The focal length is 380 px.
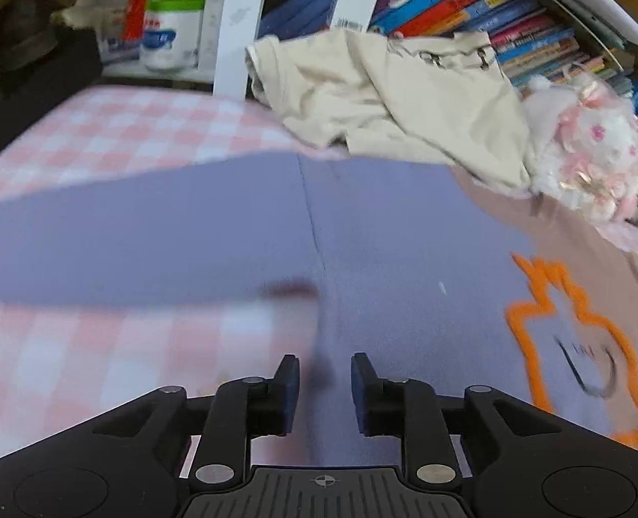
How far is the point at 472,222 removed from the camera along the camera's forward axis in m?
0.297

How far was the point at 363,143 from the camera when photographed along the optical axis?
0.345 metres

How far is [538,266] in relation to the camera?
0.920 feet

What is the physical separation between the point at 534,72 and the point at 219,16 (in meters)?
0.421

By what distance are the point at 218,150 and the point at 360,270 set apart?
167 millimetres

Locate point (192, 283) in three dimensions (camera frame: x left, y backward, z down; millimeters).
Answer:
(70, -202, 13)

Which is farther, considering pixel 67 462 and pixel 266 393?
pixel 266 393

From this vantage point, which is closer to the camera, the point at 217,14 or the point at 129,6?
the point at 129,6

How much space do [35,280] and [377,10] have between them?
0.447m

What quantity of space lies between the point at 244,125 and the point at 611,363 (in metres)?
0.386

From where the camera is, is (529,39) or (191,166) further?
(529,39)

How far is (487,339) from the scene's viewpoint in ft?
0.684

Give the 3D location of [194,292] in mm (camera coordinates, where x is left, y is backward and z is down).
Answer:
(68, -198, 18)

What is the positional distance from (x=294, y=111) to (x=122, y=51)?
0.293m

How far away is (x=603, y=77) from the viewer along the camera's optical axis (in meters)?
0.405

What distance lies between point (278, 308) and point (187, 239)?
0.073 m

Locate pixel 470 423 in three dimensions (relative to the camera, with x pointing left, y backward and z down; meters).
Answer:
(-0.038, -0.083, 0.041)

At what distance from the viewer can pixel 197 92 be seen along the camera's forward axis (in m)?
0.396

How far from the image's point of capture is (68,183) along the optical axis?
0.238 metres

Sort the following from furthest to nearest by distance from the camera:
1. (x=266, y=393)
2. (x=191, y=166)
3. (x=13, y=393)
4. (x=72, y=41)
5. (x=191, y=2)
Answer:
(x=191, y=2) → (x=72, y=41) → (x=191, y=166) → (x=13, y=393) → (x=266, y=393)

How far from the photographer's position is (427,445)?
0.068 m

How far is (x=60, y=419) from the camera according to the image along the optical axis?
12.9 centimetres

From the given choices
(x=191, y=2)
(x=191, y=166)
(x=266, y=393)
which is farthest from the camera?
(x=191, y=2)
